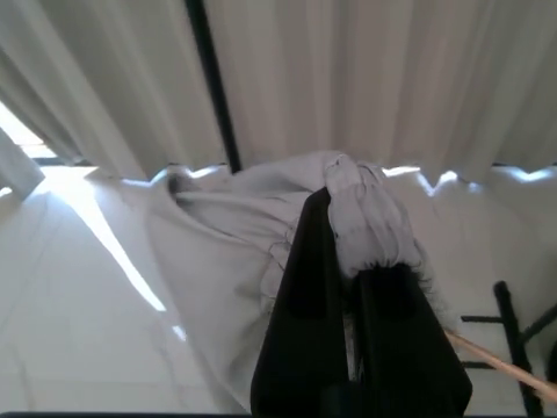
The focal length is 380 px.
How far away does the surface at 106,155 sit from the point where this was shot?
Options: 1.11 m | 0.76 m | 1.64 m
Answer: 1.64 m
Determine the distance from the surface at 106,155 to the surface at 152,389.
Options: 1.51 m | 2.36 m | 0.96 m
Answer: 0.96 m
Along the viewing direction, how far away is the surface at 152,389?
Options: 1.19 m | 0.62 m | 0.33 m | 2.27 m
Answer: 1.19 m
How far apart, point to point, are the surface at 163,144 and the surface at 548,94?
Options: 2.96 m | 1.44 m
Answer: 1.44 m
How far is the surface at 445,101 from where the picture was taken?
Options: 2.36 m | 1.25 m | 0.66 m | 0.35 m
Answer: 1.25 m
